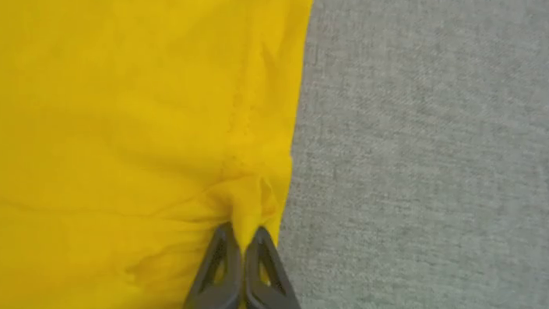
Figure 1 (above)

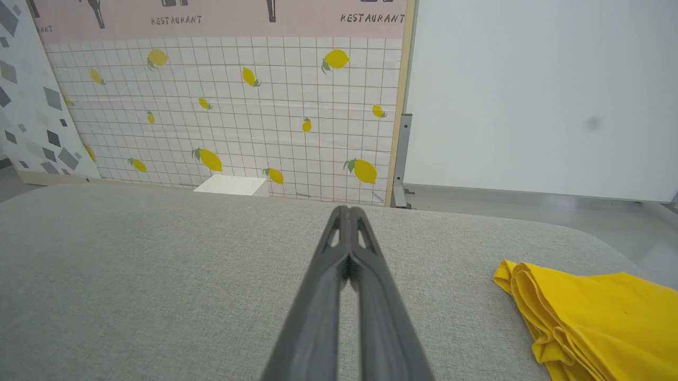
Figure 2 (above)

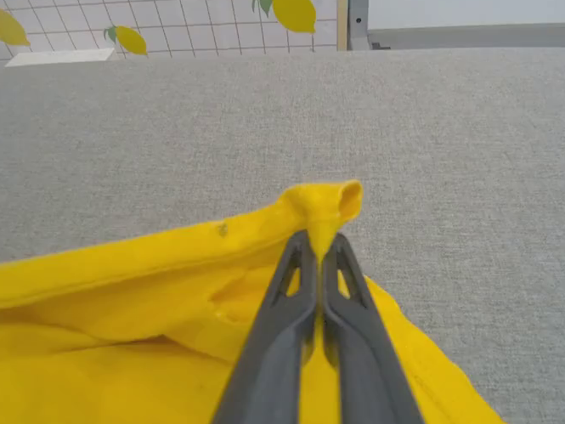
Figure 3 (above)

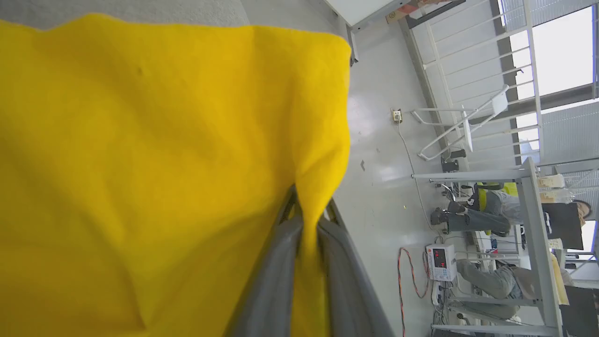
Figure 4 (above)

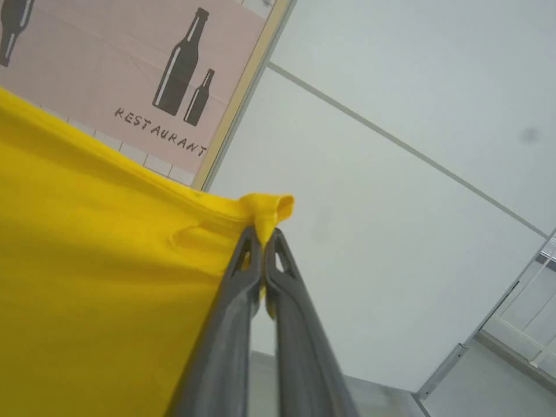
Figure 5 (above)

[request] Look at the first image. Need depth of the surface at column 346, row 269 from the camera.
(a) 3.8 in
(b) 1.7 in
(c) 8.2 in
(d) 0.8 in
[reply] (a) 3.8 in
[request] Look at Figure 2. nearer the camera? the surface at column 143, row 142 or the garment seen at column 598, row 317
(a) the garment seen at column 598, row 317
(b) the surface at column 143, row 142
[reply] (a) the garment seen at column 598, row 317
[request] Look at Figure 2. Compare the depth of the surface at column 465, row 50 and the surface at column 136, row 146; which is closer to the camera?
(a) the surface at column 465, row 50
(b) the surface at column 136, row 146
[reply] (a) the surface at column 465, row 50
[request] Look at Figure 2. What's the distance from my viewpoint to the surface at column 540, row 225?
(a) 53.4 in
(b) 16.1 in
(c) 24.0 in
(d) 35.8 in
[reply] (b) 16.1 in
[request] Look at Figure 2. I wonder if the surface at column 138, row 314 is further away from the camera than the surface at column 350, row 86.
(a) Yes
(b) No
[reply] (b) No
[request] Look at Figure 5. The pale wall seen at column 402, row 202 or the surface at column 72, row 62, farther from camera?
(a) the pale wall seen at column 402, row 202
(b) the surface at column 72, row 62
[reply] (a) the pale wall seen at column 402, row 202
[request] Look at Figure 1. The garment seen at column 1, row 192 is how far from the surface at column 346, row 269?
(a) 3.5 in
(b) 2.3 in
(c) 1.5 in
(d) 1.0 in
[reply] (a) 3.5 in
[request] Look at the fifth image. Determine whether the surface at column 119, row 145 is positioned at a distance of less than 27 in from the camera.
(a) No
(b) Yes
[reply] (b) Yes
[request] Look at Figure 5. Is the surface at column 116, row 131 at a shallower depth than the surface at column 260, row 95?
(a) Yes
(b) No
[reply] (a) Yes
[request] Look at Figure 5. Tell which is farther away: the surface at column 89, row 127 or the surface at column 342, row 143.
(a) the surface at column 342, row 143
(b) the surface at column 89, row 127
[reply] (a) the surface at column 342, row 143
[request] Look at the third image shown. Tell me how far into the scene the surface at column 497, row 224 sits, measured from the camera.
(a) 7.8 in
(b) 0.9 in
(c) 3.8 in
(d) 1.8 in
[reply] (a) 7.8 in
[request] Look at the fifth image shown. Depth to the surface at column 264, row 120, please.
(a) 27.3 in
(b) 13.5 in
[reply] (a) 27.3 in
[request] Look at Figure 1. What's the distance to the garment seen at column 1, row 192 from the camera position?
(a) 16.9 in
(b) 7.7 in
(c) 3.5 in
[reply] (c) 3.5 in
